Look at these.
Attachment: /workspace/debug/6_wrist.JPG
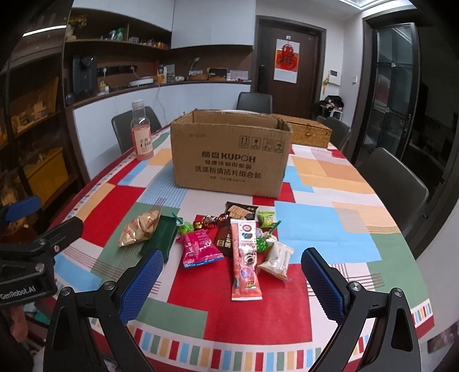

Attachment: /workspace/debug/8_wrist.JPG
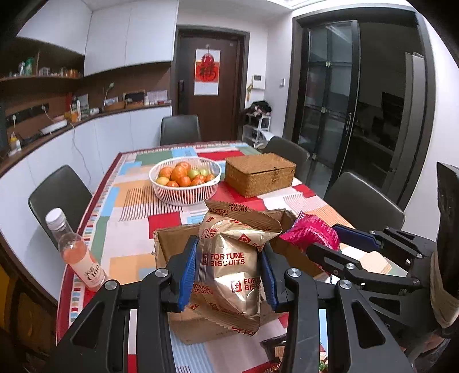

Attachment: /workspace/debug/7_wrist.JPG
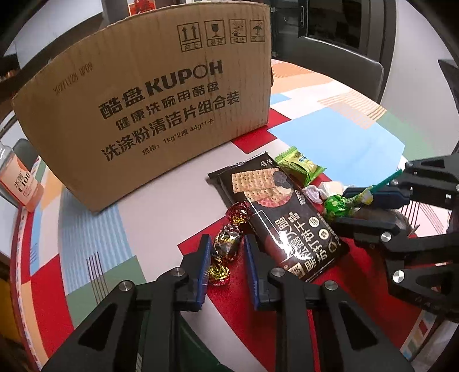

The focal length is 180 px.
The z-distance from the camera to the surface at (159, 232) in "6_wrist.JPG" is 0.273 m.
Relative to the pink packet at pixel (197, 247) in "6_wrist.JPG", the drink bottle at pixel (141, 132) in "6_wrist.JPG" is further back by 0.219 m.
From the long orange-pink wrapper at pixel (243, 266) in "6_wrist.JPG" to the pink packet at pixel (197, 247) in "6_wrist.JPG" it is 0.069 m.
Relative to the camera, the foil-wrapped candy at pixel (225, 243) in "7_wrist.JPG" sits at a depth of 0.110 m.
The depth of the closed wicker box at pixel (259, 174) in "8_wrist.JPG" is 0.578 m.
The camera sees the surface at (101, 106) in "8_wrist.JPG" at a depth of 1.501 m.
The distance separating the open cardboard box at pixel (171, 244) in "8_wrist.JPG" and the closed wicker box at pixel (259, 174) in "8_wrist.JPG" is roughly 0.399 m.
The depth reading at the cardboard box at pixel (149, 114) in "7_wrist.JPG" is 0.118 m.
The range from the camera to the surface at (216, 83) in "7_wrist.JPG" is 0.128 m.
